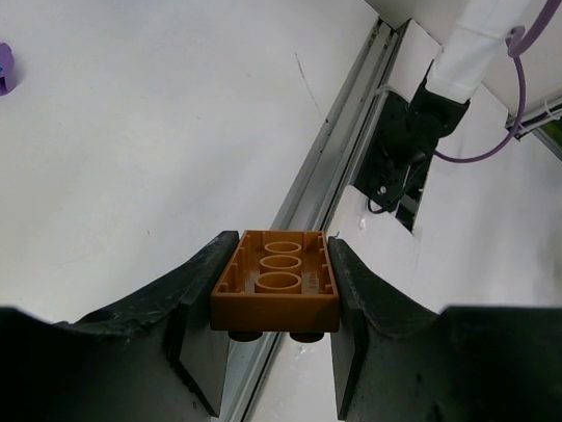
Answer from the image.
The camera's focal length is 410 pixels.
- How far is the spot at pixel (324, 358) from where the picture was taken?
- 17.8 in.
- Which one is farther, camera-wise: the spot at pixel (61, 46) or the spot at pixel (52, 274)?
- The spot at pixel (61, 46).
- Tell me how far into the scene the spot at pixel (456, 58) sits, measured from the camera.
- 16.4 in.
